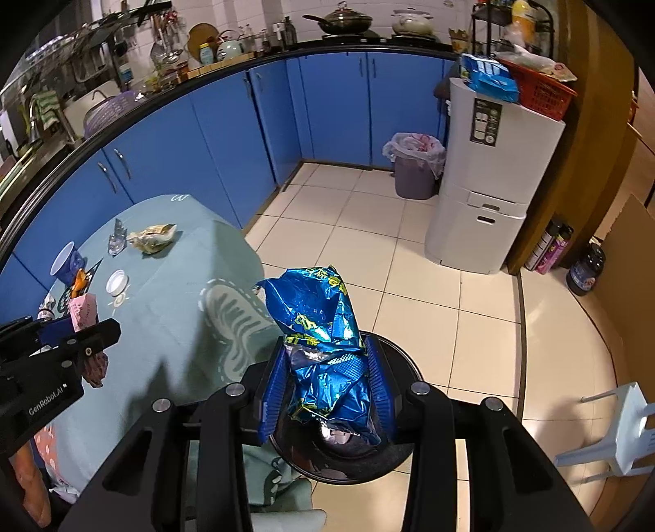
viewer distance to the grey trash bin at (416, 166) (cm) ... 105.8
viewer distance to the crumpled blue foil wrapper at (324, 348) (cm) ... 10.6
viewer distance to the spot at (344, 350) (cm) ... 10.7
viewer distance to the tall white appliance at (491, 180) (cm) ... 60.4
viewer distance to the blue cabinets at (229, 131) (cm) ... 86.3
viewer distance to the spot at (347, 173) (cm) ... 143.4
